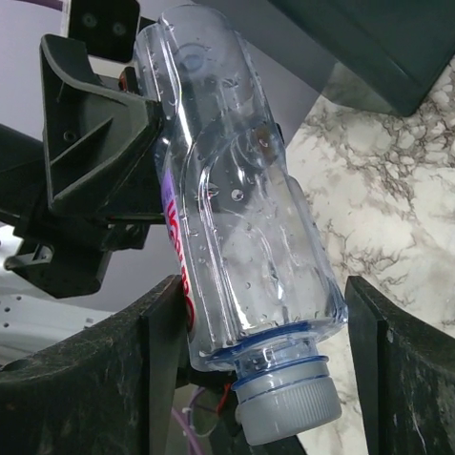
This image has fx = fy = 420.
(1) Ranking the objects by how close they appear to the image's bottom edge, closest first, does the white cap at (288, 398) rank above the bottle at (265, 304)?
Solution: Yes.
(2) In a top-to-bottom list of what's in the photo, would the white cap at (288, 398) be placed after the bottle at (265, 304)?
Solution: Yes.
